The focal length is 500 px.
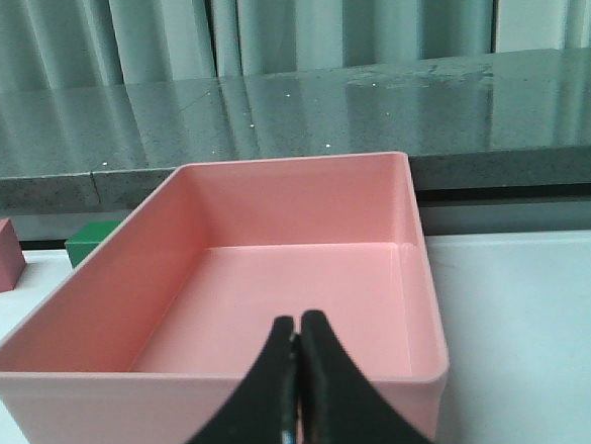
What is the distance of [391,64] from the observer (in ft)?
3.421

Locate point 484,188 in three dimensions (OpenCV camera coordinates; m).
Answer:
(0.198, -0.035, 0.522)

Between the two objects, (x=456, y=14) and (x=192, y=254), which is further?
(x=456, y=14)

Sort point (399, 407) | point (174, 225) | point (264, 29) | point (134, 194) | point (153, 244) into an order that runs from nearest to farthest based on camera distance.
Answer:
point (399, 407)
point (153, 244)
point (174, 225)
point (134, 194)
point (264, 29)

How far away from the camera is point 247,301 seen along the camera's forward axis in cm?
45.9

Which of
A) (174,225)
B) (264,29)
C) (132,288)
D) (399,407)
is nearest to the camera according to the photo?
(399,407)

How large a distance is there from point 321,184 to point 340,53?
699 millimetres

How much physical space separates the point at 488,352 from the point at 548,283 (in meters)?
0.113

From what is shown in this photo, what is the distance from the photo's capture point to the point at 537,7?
1.011 meters

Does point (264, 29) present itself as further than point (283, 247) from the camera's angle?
Yes

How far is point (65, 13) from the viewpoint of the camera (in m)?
1.192

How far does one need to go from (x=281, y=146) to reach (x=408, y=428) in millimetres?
533

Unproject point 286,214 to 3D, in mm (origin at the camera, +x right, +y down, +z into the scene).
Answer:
(-10, -8, 538)

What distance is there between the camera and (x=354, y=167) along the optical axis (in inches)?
20.00

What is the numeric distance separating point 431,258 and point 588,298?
13.8cm

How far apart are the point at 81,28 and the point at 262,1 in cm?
45.3

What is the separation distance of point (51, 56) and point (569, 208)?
46.48 inches

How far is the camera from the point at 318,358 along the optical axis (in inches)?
3.56

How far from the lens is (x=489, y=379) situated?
0.352 metres

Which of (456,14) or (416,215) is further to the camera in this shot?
(456,14)

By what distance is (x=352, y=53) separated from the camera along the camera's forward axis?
44.94 inches

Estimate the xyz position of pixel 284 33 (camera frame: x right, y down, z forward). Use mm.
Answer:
(-26, -442, 1168)

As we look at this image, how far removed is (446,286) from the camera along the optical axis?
458 millimetres
